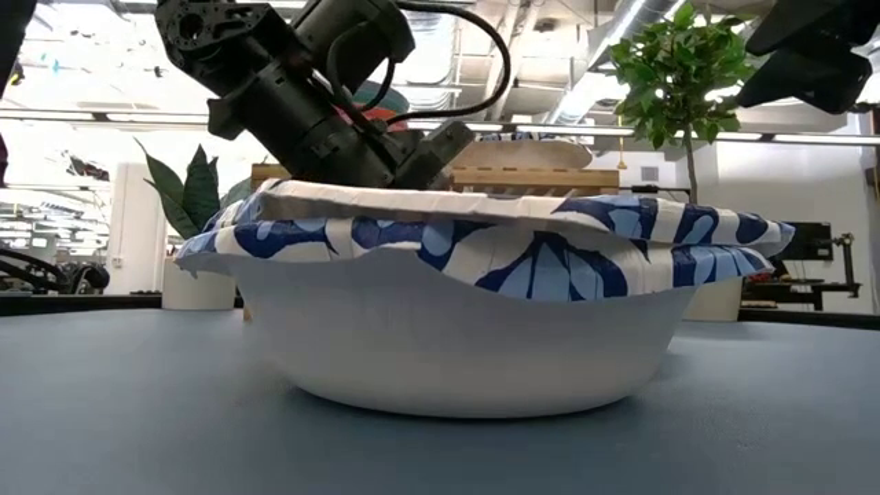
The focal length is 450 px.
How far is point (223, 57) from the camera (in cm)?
31.1
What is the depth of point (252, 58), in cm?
32.5
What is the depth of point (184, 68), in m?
0.31
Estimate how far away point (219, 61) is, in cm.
31.1
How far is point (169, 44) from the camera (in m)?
0.31
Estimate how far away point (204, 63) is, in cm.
31.2
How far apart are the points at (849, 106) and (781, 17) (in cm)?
12.7
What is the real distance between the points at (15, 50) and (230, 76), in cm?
23.4
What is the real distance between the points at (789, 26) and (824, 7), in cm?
1.6
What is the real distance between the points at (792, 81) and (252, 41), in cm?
36.3
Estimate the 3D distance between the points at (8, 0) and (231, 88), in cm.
22.6
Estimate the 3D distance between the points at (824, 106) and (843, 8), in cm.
12.1
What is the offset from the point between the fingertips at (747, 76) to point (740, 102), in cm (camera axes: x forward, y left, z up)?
1.8, -0.8, -1.0
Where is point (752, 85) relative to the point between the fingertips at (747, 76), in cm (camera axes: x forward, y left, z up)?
1.9, -1.6, 0.1
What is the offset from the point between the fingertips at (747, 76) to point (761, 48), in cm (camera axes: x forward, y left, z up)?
-2.3, 0.8, 0.7
